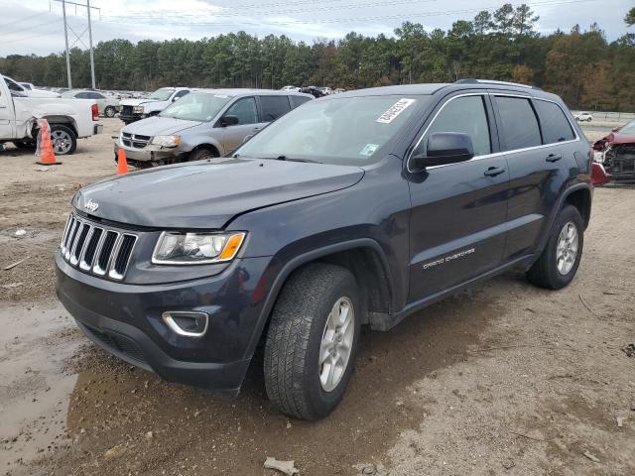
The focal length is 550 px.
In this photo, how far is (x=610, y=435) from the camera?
291 centimetres

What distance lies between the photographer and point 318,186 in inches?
113

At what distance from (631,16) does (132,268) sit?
47506 mm

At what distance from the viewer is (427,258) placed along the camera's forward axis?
3383mm

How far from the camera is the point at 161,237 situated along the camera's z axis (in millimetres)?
2502

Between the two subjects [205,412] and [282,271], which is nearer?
[282,271]

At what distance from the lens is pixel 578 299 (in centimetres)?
491

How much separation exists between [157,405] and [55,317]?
168cm

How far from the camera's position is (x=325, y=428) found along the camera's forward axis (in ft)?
9.48

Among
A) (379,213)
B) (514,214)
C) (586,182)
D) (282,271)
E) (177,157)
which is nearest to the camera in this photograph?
(282,271)

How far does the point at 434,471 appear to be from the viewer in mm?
2588

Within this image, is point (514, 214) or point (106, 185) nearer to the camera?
point (106, 185)

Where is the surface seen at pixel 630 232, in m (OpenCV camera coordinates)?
(4.33, -0.08, 7.54)

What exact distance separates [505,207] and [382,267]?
149 cm

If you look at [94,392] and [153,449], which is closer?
[153,449]

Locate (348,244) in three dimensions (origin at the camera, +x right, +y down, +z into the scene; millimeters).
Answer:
(163, 34, 2844)

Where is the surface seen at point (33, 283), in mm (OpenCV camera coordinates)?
(-2591, 411, 4969)

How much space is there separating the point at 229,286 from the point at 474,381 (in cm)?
185

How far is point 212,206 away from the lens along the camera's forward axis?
2.56 m

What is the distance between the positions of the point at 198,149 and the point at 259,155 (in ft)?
19.8

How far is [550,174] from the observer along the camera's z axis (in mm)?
4586

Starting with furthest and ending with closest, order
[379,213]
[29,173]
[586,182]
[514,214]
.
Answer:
[29,173] > [586,182] > [514,214] > [379,213]

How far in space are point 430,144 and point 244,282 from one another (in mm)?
1510
